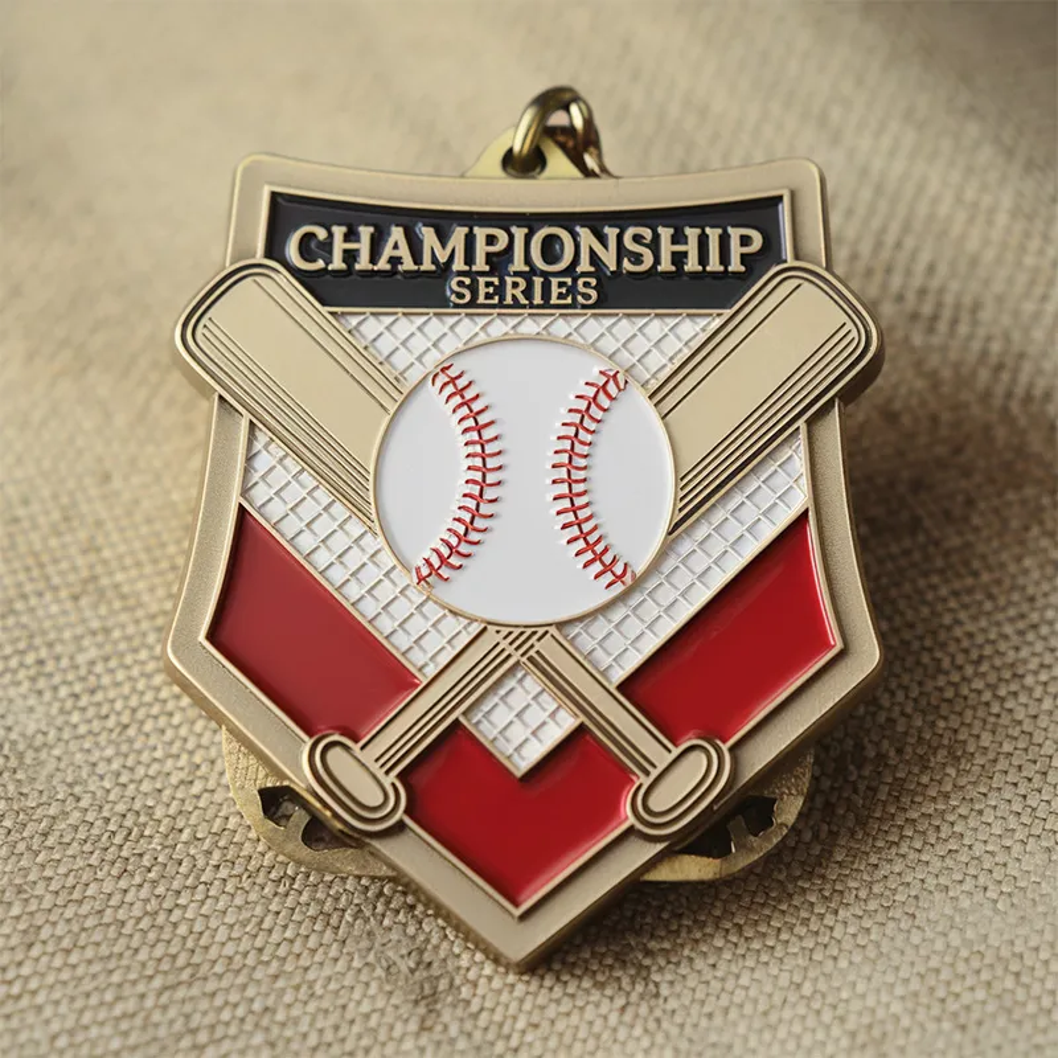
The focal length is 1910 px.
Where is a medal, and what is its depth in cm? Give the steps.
Position in the image: (524, 519)
Edges: (504, 955), (557, 89)
Span in pixels = √((557 - 504)² + (955 - 89)²) = 868 px
Physical span ≈ 7.2 cm
Depth = focal length × physical span / span in pixels = 1910 × 7.2 / 868 = 15.8 cm
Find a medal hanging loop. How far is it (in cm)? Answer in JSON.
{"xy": [560, 132], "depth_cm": 17.9}
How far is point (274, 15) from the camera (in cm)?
22.5
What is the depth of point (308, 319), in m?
0.16
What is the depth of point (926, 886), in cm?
15.6
